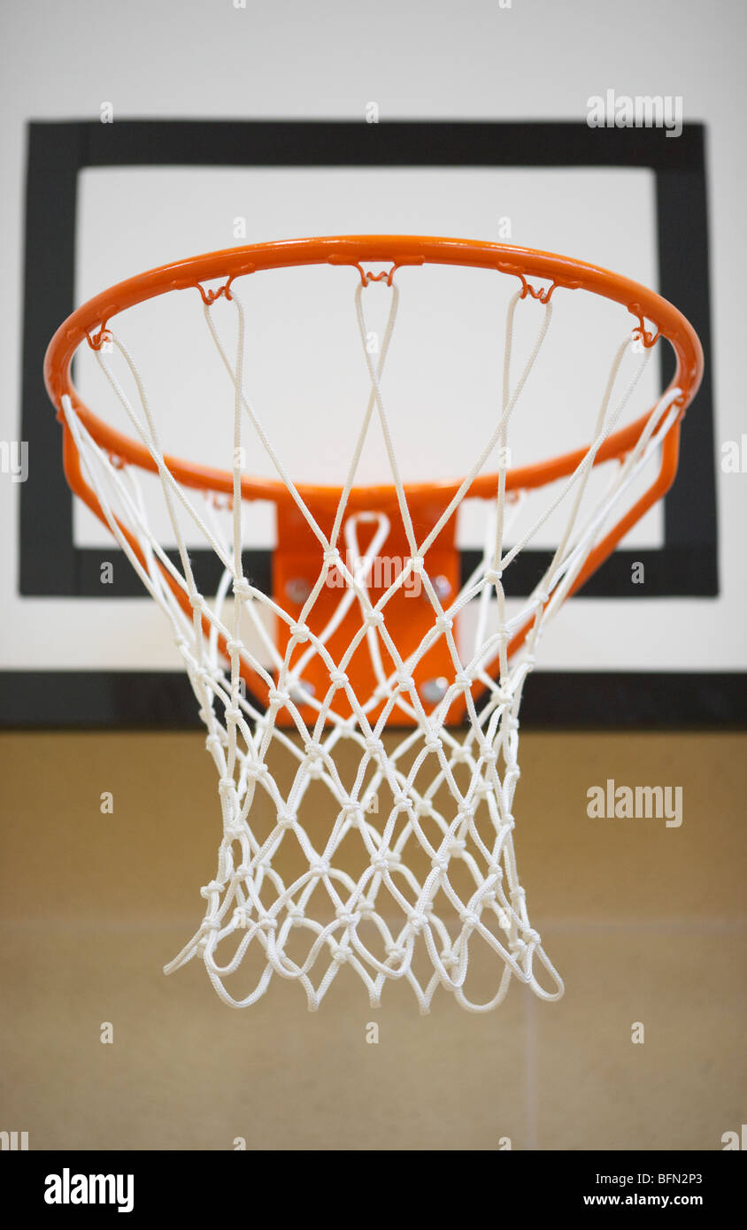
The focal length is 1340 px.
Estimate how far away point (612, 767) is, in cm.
128.5
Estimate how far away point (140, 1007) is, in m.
1.27
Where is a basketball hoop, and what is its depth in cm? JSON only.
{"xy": [371, 630], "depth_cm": 110.0}
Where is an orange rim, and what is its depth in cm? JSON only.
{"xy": [379, 255], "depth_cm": 90.3}
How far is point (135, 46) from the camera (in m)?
1.29
